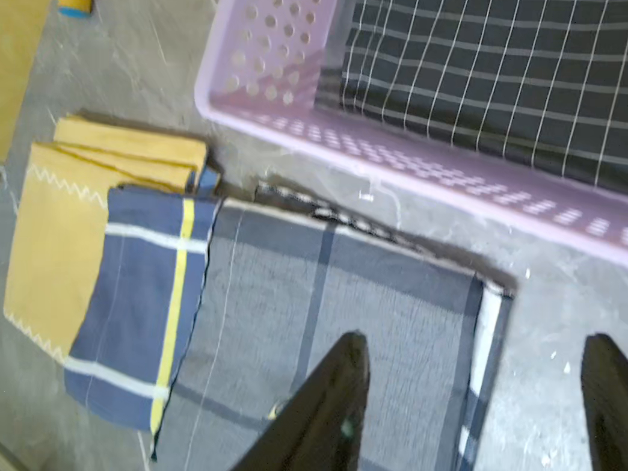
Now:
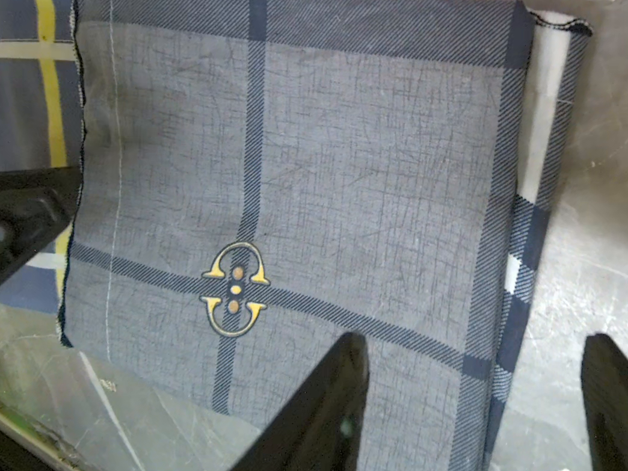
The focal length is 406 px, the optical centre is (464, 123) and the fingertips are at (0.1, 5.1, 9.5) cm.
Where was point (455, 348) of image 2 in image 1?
out of view
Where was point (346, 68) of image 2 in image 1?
[375, 293]
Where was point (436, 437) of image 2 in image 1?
out of view
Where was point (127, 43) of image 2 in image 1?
[243, 256]
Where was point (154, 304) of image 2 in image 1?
[226, 435]
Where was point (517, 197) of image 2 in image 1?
[468, 390]
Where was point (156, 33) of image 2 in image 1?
[262, 252]
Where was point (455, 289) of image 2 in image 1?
[427, 447]
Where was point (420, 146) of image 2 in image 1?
[414, 349]
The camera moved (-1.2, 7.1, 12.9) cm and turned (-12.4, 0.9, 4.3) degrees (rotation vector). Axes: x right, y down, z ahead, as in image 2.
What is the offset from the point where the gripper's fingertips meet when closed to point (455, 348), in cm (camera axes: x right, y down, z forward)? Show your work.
In image 1: out of view, so can't triangulate
Depth ≈ 16.0 cm
Right of the camera ≈ -0.4 cm
Down from the camera ≈ 8.3 cm
Offset = (right, down, depth) - fingertips = (-0.4, 8.3, 16.0) - (0.1, 5.1, 9.5) = (-0.5, 3.2, 6.5) cm
Between the fingers? no
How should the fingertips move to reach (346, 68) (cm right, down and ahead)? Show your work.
In image 1: (375, 293)
Lens distortion: small, but non-square pixels can throw off triangulation
Depth ≈ 16.3 cm
Right of the camera = (x - centre x) * depth / focal length = (346 - 464) * 16.3 / 406 = -4.7 cm
Down from the camera = (y - centre y) * depth / focal length = (68 - 123) * 16.3 / 406 = -2.2 cm
Offset = (right, down, depth) - fingertips = (-4.7, -2.2, 16.3) - (0.1, 5.1, 9.5) = (-4.8, -7.3, 6.8) cm
Between the fingers? no
